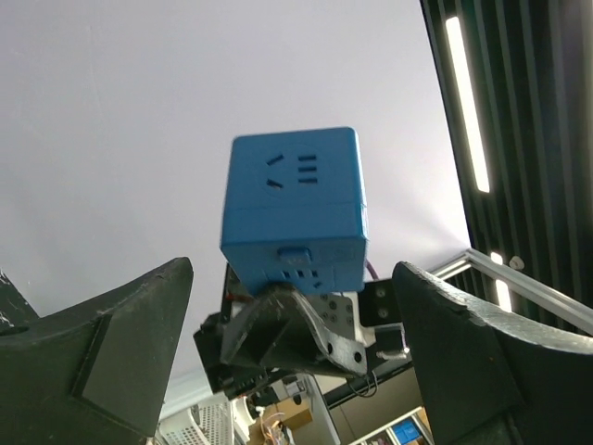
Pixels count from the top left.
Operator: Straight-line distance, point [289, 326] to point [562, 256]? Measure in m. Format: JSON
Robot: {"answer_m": 2.9}
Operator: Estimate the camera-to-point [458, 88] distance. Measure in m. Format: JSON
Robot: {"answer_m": 2.6}
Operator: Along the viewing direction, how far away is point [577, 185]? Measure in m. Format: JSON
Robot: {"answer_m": 2.1}
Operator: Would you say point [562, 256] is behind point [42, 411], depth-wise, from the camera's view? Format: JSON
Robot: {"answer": true}
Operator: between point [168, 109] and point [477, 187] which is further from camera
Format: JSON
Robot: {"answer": "point [477, 187]"}
